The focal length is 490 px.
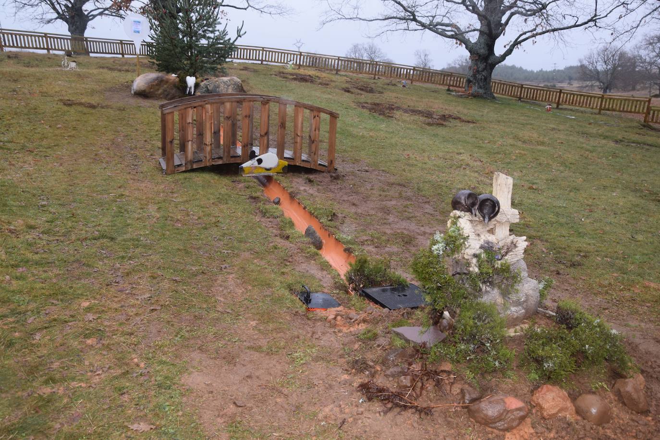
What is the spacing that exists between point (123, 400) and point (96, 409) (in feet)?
0.58

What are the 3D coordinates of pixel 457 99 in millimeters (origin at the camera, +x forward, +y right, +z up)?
(24656, 6446, 6105)

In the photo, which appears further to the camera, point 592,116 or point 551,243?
point 592,116

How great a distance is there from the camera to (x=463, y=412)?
11.3ft

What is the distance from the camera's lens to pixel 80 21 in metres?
36.7

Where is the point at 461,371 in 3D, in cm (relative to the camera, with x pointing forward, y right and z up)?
(368, 100, -114)

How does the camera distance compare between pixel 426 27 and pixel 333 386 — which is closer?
pixel 333 386

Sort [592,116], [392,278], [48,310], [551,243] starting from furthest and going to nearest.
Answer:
[592,116] > [551,243] > [392,278] > [48,310]

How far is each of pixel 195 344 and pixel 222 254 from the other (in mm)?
1904

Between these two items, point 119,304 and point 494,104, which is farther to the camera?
point 494,104

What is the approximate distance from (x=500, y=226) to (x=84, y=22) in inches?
1636

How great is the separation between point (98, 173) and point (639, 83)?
166 feet

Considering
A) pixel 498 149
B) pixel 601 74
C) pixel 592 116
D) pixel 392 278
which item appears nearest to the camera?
pixel 392 278

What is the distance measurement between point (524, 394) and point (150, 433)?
8.57 ft

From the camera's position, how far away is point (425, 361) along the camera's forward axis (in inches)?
148

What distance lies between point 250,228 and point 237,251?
85 centimetres

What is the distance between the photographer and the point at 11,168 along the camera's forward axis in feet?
24.6

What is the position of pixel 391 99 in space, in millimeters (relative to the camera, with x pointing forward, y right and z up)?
(21594, 2743, 5346)

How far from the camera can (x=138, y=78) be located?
1531 cm

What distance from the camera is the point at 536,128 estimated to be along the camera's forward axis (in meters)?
18.3

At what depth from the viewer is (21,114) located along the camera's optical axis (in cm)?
1058

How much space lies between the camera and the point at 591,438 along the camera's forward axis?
3.27 m

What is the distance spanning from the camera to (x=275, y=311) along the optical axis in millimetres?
4789
